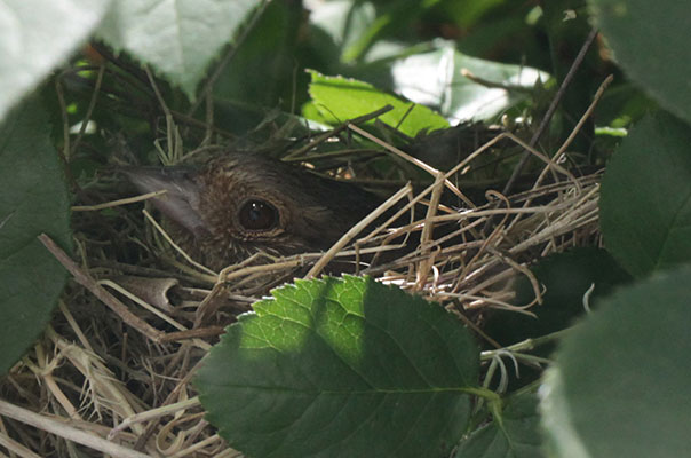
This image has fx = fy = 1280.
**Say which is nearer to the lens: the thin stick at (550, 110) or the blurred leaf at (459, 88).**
Looks like the thin stick.

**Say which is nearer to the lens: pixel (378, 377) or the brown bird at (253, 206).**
Looks like pixel (378, 377).

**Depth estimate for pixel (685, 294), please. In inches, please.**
5.8 in from the camera.

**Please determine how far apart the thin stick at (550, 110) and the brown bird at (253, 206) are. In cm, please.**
roughly 6.2 cm

